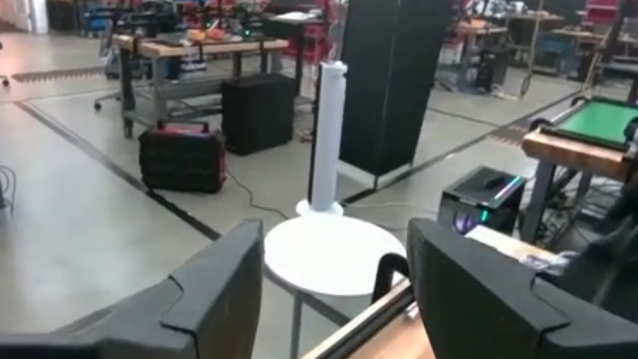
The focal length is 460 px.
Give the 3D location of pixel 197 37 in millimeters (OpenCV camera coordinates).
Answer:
(-1027, -1198, 3794)

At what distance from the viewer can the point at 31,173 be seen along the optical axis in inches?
125.95

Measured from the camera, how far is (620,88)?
9.715ft

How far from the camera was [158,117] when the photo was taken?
12.058 ft

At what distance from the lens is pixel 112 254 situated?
240.1 cm

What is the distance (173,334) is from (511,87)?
22.369 feet

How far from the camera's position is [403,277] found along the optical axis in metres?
0.844

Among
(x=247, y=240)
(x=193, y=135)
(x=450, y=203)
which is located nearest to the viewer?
(x=247, y=240)

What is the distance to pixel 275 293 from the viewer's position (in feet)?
7.268

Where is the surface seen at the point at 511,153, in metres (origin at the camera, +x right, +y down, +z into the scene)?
(1.809, -0.243, 4.392)

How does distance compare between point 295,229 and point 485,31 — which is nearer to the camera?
point 295,229

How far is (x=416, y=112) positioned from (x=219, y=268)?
3.606 meters

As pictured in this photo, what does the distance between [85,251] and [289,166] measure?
5.690ft

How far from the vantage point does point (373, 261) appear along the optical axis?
1.261 metres

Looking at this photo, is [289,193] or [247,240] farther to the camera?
[289,193]

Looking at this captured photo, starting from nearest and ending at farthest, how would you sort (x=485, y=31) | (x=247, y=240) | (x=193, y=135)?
1. (x=247, y=240)
2. (x=193, y=135)
3. (x=485, y=31)

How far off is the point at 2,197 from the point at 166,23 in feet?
6.216

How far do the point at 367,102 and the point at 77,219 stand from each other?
2093 mm

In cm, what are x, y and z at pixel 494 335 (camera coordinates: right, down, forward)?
(2.7, 2.4, 7.2)

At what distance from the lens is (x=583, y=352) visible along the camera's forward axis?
0.054m

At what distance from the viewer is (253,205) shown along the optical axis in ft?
10.118

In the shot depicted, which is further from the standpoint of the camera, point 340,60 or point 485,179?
point 340,60

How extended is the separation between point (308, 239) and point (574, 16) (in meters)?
5.466
